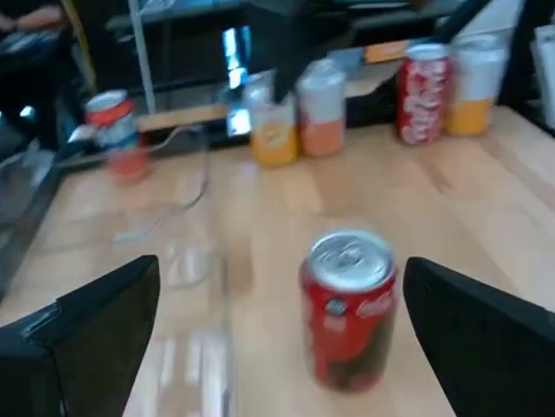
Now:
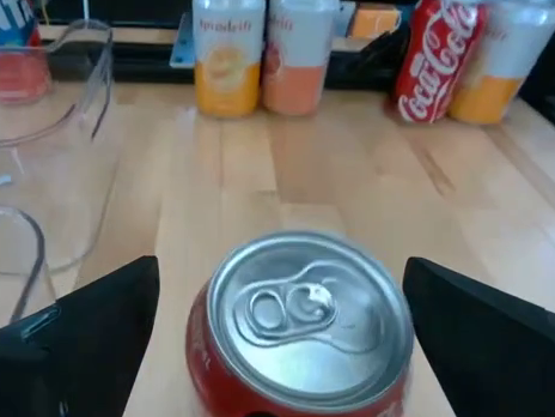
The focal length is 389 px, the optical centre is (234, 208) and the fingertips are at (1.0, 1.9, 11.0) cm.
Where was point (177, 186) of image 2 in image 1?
[256, 220]
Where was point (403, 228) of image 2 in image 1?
[416, 222]
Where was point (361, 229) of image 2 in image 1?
[386, 228]
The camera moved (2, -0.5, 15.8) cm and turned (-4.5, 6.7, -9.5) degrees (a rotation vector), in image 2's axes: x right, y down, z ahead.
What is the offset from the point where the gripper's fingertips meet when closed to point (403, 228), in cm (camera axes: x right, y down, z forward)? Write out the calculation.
Match in image 1: (416, 222)
Lens distortion: small
Corrected for the turn = (416, 222) rotated by (4.5, -6.7, 9.5) degrees = (361, 216)
Shift in x = 361 - 403 = -42 px
Pixels from centre = 361 - 234 = 127 px
Depth = (focal length · move right - pixels from centre · move ahead) / shift = (389 · 2 - 127 · 15.8) / (-42) = (778 - 2006.6) / (-42) = -1228.6 / (-42) = 29.3 cm
Right of the camera = (x - centre x) · depth / focal length = (403 - 234) · 29.3 / 389 = 12.7 cm
Down from the camera = (y - centre y) · depth / focal length = (228 - 208) · 29.3 / 389 = 1.5 cm
From the fingertips = (right, down, depth) - fingertips = (12.7, 1.5, 29.3) - (1.0, 1.9, 11.0) = (11.7, -0.4, 18.3) cm
Between the fingers? no
